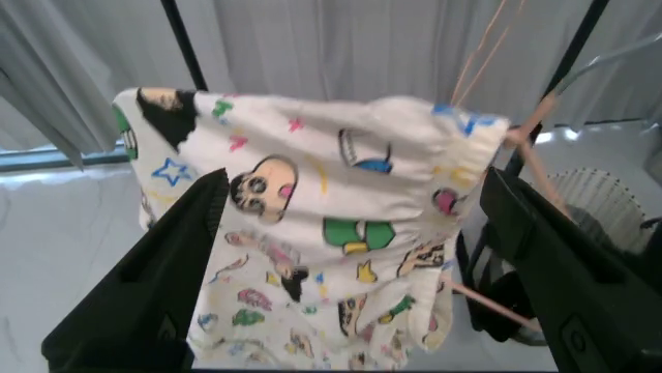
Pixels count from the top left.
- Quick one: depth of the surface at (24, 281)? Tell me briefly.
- In this image, the depth of the surface at (24, 281) is roughly 136.2cm.
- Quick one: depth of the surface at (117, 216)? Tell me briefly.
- In this image, the depth of the surface at (117, 216) is roughly 154.5cm.
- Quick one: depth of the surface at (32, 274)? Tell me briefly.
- In this image, the depth of the surface at (32, 274) is roughly 138.0cm.
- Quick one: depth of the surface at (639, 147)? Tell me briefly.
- In this image, the depth of the surface at (639, 147) is roughly 162.7cm.
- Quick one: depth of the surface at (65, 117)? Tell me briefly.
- In this image, the depth of the surface at (65, 117) is roughly 152.4cm.
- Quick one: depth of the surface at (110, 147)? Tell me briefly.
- In this image, the depth of the surface at (110, 147) is roughly 168.1cm.
